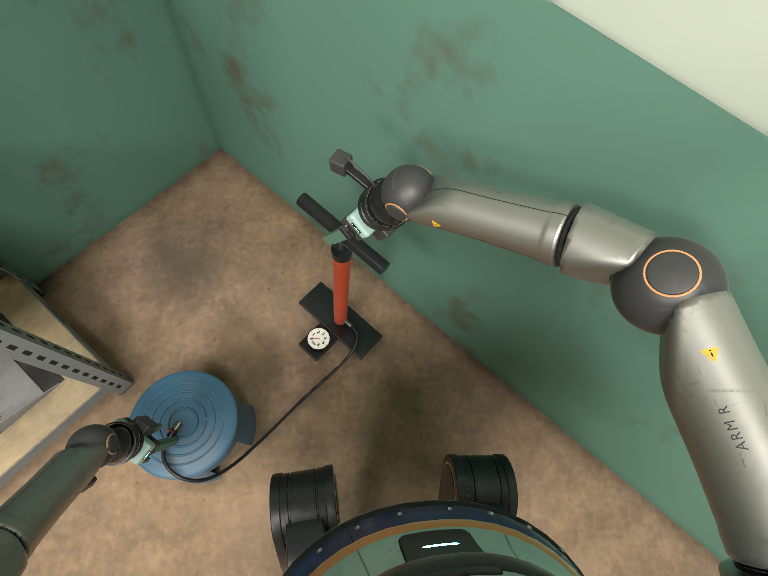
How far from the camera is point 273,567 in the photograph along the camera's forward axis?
1.002 metres

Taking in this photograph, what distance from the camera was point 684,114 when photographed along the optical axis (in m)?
0.434

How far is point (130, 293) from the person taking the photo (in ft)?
3.958

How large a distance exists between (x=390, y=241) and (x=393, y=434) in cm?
49.5

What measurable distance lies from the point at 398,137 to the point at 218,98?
64.6 cm

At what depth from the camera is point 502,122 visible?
1.936ft

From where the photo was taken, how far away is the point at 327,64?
2.465 feet

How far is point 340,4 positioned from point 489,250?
46.5cm

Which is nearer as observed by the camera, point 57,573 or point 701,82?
point 701,82

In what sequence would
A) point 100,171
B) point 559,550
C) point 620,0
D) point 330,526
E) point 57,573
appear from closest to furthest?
1. point 620,0
2. point 559,550
3. point 330,526
4. point 57,573
5. point 100,171

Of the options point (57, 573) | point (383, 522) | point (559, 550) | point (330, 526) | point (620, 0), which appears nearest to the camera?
point (620, 0)

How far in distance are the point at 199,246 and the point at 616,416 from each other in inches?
45.51

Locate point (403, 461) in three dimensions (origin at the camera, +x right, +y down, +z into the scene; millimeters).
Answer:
(49, 439, 1114)

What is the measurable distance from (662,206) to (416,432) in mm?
819

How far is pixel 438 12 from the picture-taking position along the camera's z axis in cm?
53.7

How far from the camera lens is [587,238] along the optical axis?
395mm

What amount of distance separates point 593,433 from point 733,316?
839 millimetres

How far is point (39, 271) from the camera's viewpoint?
3.836ft

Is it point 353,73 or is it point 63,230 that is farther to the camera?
point 63,230

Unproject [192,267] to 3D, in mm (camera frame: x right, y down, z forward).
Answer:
(-545, -58, 1252)

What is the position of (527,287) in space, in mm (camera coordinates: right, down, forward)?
(268, -1, 823)

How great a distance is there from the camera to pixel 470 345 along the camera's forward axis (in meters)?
1.195

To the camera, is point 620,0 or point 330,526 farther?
point 330,526
